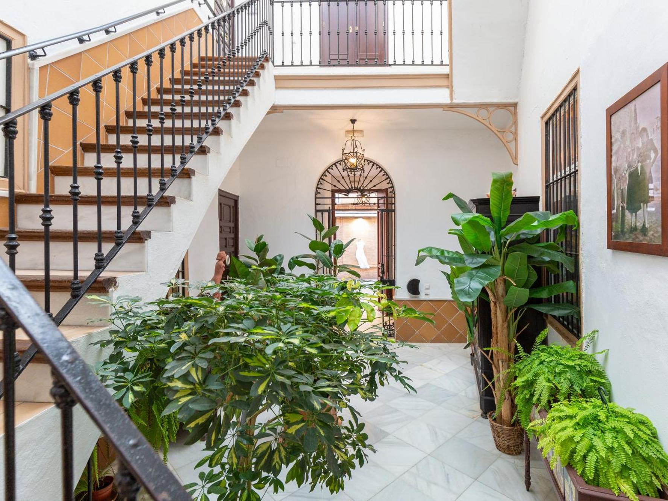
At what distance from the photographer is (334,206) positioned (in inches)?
219

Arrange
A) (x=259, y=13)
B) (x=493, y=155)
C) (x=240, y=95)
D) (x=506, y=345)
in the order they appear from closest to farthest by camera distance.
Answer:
(x=506, y=345) < (x=240, y=95) < (x=259, y=13) < (x=493, y=155)

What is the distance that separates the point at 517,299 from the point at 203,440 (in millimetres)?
1883

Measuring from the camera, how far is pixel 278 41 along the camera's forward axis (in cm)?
536

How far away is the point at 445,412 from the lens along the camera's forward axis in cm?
306

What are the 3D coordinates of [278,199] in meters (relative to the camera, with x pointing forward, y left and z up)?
(5.49, 0.83, 0.77)

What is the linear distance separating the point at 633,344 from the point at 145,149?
9.69ft

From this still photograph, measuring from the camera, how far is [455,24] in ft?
12.4

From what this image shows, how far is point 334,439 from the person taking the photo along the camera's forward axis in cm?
121

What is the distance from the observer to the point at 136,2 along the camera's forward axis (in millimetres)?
3502

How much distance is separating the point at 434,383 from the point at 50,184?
12.0 feet

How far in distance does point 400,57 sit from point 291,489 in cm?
537

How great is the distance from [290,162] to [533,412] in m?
4.49

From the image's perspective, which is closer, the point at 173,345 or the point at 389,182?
the point at 173,345

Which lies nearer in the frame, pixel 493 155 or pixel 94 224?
pixel 94 224

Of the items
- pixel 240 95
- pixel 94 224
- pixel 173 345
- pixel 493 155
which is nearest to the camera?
pixel 173 345

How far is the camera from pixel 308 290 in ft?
4.99

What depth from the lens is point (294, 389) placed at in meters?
1.19

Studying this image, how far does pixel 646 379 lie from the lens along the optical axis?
4.82 ft

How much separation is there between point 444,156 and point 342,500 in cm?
452

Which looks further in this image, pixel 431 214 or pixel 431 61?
pixel 431 214

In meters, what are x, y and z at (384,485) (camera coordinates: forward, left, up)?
(2.16, -0.30, -1.40)

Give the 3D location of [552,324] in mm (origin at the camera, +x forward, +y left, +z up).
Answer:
(2796, -1706, -574)
